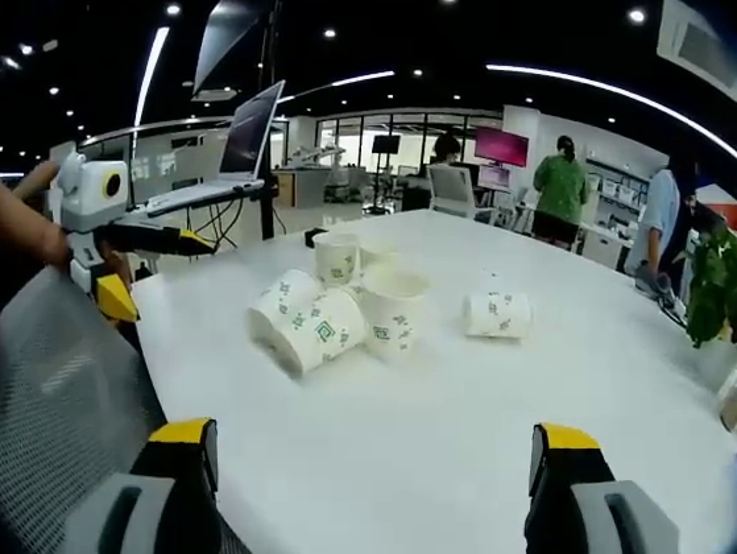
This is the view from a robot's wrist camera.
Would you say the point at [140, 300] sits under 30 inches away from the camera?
Yep

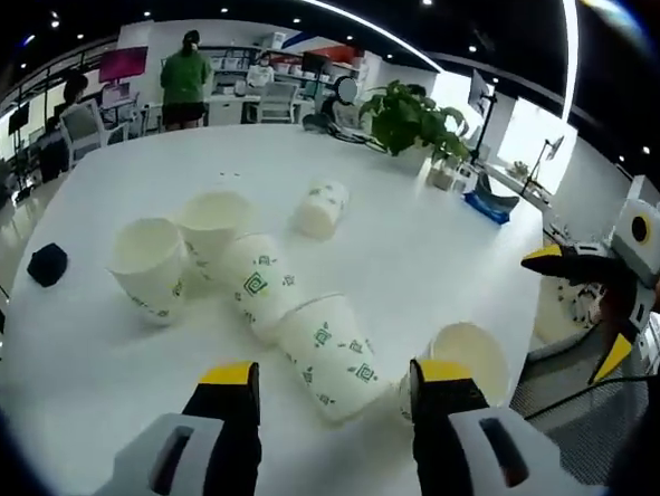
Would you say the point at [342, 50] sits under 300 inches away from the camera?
Yep

